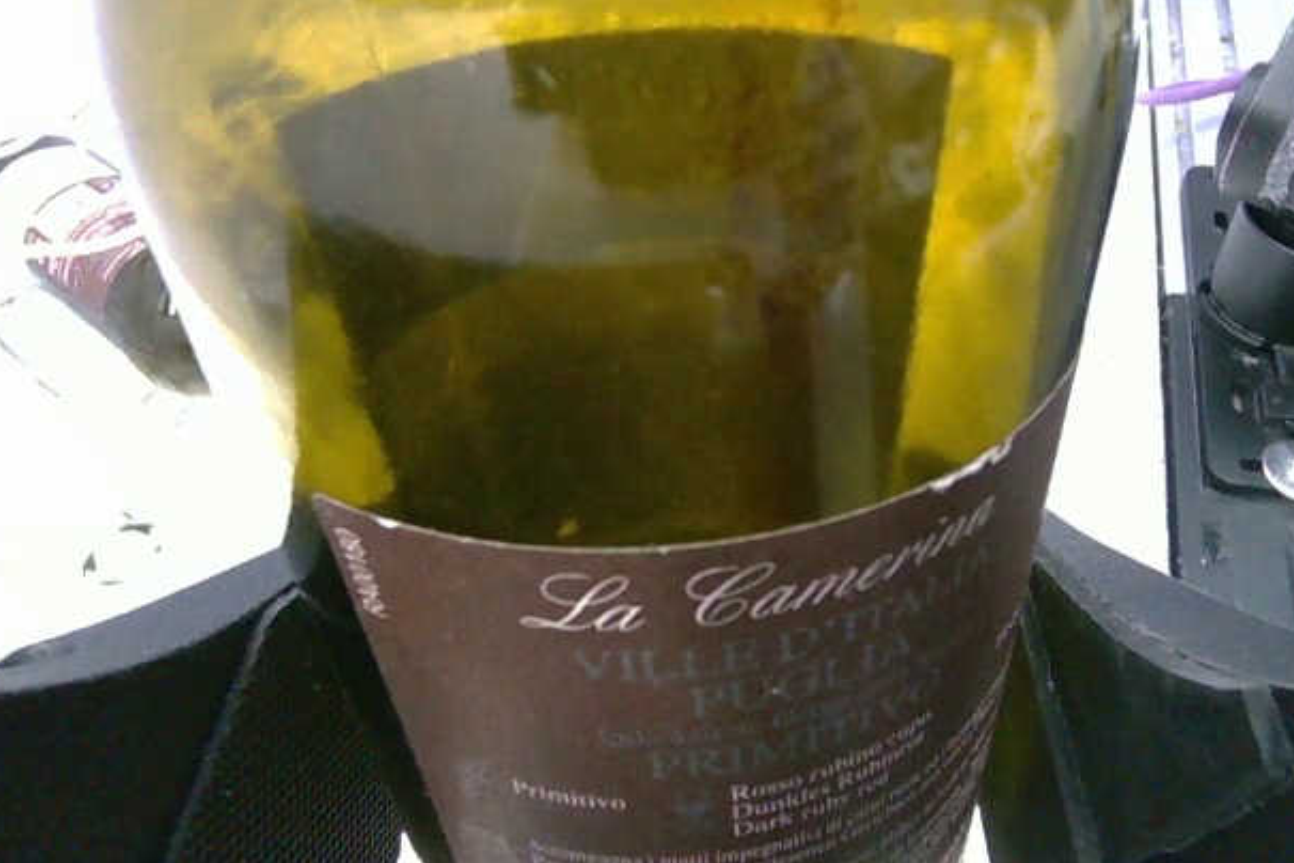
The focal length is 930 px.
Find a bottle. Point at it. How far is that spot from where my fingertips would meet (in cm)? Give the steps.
Where the fingertips would meet: pixel (701, 483), depth: about 14.9 cm
Bottle: pixel (622, 124), depth: about 5.4 cm
Ahead = object depth - fingertip depth = 5.4 - 14.9 = -9.5 cm
Right of the fingertips: about 0.0 cm
Down from the fingertips: about -3.3 cm
Straight-line distance = sqrt(ahead^2 + right^2 + down^2) = sqrt((-9.5)^2 + 0.0^2 + (-3.3)^2) = 10.1 cm
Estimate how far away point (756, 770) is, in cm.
7.6
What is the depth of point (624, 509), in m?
0.06
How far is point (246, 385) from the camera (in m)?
0.07
